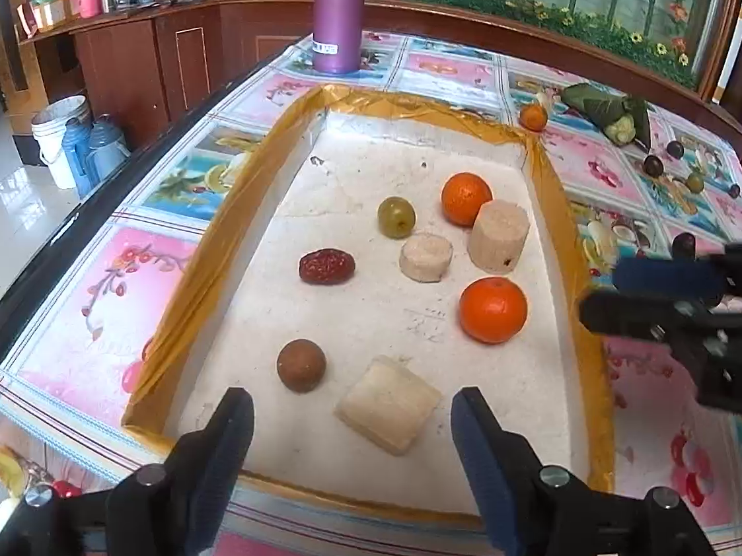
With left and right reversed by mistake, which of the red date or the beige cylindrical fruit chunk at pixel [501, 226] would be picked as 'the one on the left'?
The beige cylindrical fruit chunk
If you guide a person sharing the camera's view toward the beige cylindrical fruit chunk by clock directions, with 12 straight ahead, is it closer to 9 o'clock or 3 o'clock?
3 o'clock
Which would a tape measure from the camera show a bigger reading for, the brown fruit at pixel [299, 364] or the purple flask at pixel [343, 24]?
The purple flask
